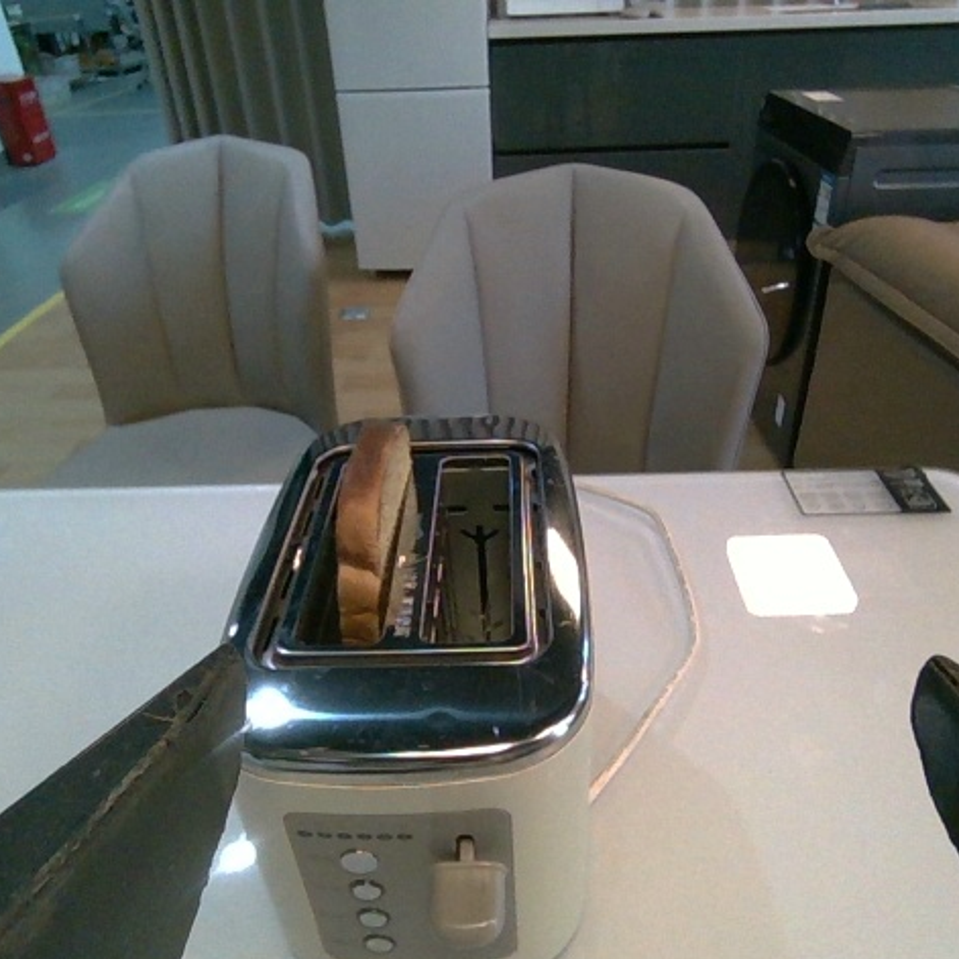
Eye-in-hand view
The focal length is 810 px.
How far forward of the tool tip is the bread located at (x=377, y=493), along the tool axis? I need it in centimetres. 23.6
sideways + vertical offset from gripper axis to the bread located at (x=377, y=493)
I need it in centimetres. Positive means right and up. -6.8, -10.9
